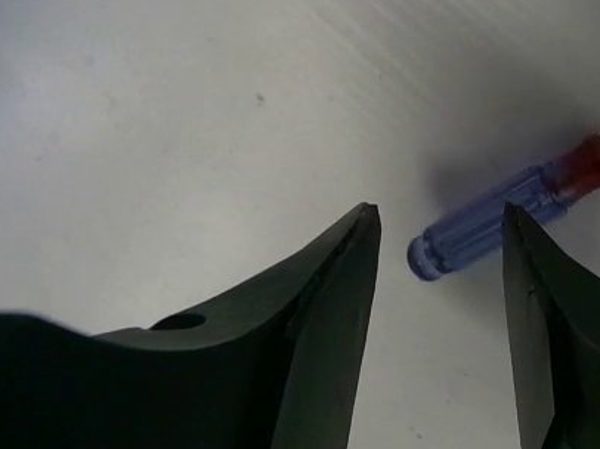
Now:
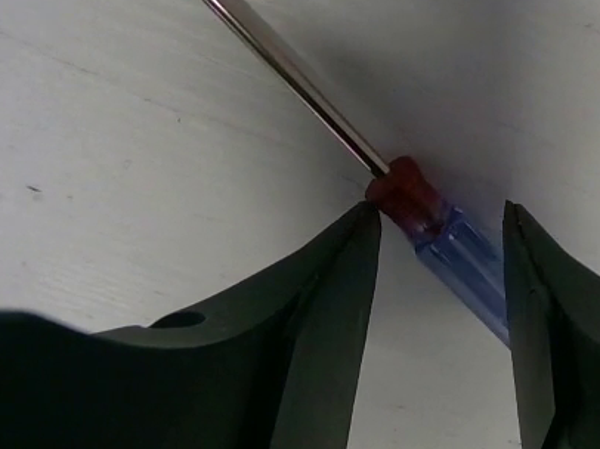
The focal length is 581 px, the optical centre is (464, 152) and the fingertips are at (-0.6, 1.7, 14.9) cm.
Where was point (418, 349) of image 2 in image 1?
[490, 326]
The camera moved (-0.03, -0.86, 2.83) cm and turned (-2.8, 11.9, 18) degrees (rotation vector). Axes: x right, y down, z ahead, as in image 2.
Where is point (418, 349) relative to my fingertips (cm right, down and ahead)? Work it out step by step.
In image 1: (490, 326)
Lens distortion: small
Corrected for the turn = (490, 326) rotated by (2.8, -11.9, -18) degrees = (419, 299)
Shift in y = 299 - 349 = -50 px
Pixels from centre = 299 - 152 = 147 px
Depth = (focal length * move down - pixels from centre * move ahead) / shift = (581 * (-0.86) - 147 * 2.83) / (-50) = (-499.66 - 416.01) / (-50) = -915.67 / (-50) = 18.3 cm
Right of the camera = (x - centre x) * depth / focal length = (418 - 464) * 18.3 / 581 = -1.4 cm
Down from the camera = (y - centre y) * depth / focal length = (349 - 152) * 18.3 / 581 = 6.2 cm
From the fingertips = (right, down, depth) - fingertips = (-1.4, 6.2, 18.3) - (-0.6, 1.7, 14.9) = (-0.8, 4.5, 3.4) cm
Between the fingers? no
